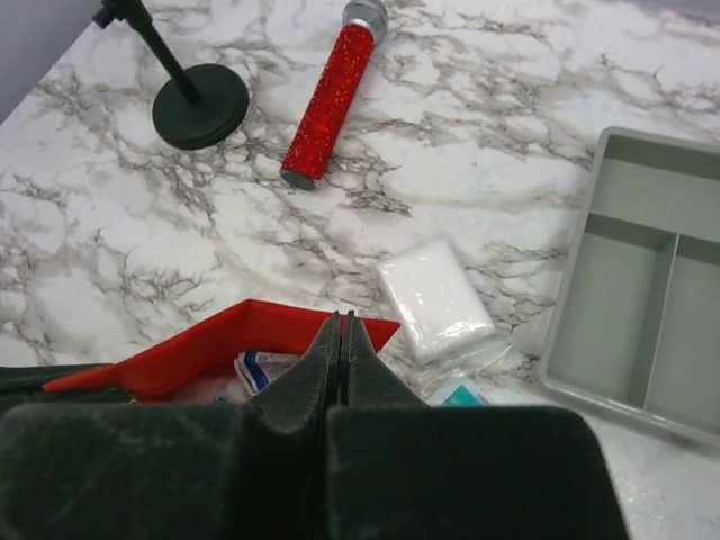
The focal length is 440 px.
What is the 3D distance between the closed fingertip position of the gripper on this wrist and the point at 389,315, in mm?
241

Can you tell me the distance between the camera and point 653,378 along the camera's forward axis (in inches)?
13.12

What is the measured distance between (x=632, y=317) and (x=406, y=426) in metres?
0.384

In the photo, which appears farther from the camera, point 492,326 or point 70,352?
point 70,352

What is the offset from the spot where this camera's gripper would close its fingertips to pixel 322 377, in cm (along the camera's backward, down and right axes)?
(5.5, 0.3, -0.3)

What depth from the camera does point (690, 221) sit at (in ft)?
1.219

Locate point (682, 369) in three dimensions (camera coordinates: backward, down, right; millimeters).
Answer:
(-332, 74, 243)

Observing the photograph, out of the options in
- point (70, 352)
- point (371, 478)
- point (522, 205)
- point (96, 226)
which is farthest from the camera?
point (96, 226)

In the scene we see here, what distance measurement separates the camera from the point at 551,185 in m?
0.406

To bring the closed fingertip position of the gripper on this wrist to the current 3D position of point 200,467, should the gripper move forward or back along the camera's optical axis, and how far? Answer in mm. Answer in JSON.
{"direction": "back", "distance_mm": 117}

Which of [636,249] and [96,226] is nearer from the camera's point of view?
[636,249]

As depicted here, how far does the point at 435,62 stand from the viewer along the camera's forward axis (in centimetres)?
48.2

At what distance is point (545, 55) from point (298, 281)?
34.8 centimetres

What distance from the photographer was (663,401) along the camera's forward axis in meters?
0.327

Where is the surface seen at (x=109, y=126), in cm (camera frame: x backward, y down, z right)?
(-53.3, -17.8, -30.9)

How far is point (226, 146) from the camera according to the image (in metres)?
0.489

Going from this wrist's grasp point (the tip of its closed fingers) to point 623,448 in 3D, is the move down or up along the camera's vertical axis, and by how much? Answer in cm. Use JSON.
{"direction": "down", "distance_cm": 11.0}

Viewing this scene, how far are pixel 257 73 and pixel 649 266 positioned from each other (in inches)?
18.08

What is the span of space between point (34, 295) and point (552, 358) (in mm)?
514

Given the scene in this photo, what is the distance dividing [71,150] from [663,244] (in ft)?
2.084

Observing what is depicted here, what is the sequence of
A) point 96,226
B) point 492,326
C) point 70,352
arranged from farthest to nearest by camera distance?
point 96,226
point 70,352
point 492,326

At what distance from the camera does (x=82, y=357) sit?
426 millimetres

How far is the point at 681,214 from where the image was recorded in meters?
0.375

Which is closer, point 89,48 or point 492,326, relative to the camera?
point 492,326

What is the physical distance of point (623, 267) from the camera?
0.367 metres

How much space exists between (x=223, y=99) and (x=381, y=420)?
1.732 ft

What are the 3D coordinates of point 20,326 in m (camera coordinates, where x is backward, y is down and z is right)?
(-0.451, 0.056, -0.354)
